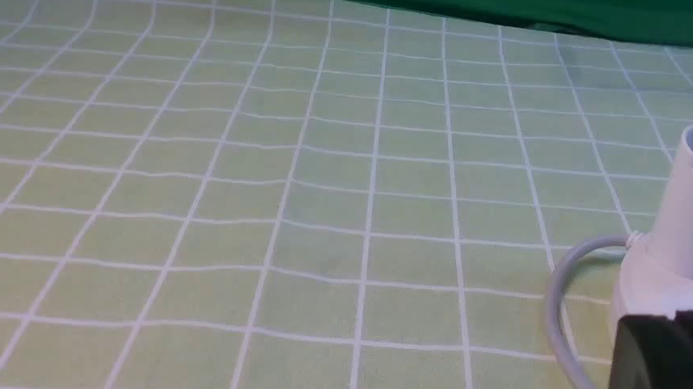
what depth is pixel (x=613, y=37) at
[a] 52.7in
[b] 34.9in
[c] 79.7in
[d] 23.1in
[d]

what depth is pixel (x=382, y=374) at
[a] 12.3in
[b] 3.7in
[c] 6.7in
[a]

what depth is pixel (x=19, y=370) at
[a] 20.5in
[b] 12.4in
[b]

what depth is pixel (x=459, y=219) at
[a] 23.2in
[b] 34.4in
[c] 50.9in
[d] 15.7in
[d]

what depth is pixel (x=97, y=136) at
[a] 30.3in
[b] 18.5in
[b]

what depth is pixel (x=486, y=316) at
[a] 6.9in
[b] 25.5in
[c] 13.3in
[c]

